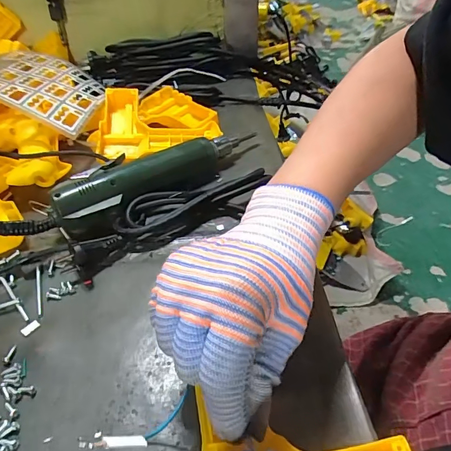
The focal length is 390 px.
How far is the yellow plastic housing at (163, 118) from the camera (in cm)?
50.9
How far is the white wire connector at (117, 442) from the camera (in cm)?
18.7
